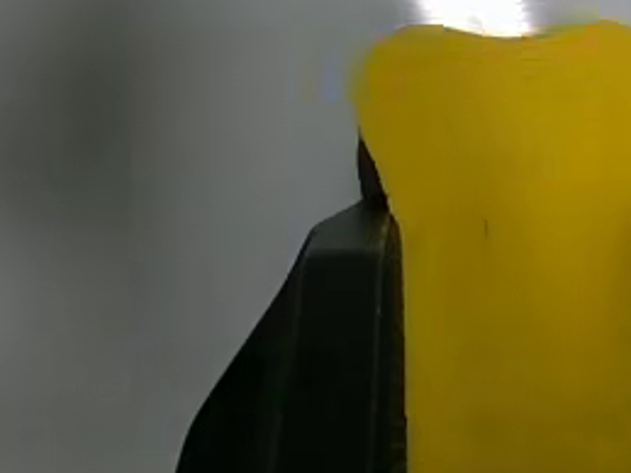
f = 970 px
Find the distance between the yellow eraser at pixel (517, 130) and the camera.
9.2 centimeters

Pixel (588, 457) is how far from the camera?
7.8 centimeters

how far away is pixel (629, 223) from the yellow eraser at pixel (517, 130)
1.4 centimeters

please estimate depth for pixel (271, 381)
7.2 centimeters

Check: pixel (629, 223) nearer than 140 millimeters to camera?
yes

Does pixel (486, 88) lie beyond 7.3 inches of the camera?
no

